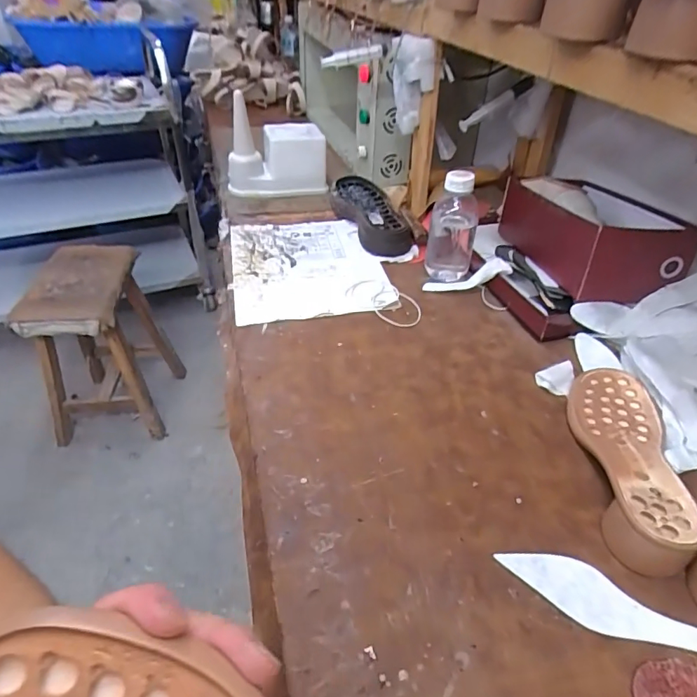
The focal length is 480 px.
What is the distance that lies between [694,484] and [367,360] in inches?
14.09

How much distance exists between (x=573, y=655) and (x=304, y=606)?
0.661 ft

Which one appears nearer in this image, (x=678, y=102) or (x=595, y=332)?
(x=678, y=102)

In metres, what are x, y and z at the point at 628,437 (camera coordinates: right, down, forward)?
(0.287, 0.092, 0.493)

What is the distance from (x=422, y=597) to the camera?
0.38 m

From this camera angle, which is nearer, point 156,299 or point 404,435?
point 404,435

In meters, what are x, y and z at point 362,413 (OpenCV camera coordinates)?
(0.016, 0.072, 0.537)

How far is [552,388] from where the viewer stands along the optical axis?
1.841ft

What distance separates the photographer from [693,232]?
576 mm

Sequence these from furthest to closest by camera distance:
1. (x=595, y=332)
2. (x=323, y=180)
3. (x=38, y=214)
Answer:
(x=38, y=214) → (x=323, y=180) → (x=595, y=332)

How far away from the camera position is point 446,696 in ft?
1.09

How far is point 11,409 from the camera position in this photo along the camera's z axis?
5.130 ft

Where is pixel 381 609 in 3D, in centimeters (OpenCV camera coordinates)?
(2.6, 20.4, 37.5)

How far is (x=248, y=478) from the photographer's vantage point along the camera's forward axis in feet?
1.82

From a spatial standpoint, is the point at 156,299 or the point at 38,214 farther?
the point at 156,299

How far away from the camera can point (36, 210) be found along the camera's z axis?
1610 mm

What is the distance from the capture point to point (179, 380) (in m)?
1.56

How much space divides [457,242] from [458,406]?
0.29 metres

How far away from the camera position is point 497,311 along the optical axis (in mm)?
682

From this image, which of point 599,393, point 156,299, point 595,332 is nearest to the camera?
point 599,393

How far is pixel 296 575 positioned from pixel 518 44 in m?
0.55

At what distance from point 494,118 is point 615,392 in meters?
0.65

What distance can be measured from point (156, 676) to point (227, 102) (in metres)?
1.70
